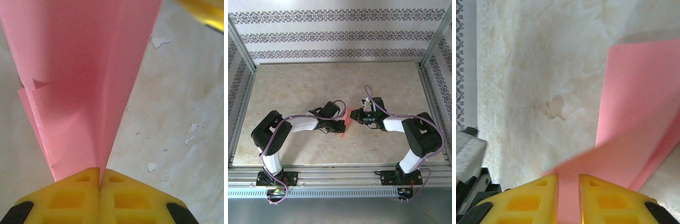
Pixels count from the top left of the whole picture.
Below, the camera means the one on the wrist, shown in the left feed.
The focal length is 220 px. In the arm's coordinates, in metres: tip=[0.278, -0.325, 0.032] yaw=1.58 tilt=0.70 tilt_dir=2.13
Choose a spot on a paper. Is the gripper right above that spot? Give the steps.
Paper: at (79, 50)
Spot straight below the gripper: (80, 167)
Offset right in the image ≈ -0.001 m
Offset up in the image ≈ 0.057 m
Image right, in the arm's axes = (cos(yaw), sin(yaw)) = (cos(1.58), sin(1.58)) = (-0.009, 1.000)
Image up, in the arm's axes = (-sin(yaw), cos(yaw)) = (-1.000, -0.009)
Move = offset right · image right + offset up · image up = -0.001 · (-0.009, 1.000) + 0.057 · (-1.000, -0.009) = (-0.057, -0.002) m
Goal = tip + move = (0.278, -0.325) + (-0.057, -0.002) = (0.221, -0.327) m
Distance to move = √((-0.057)² + (-0.002)²) = 0.057 m
Lined up (within 0.02 m)? 0.057 ≥ 0.02, so no
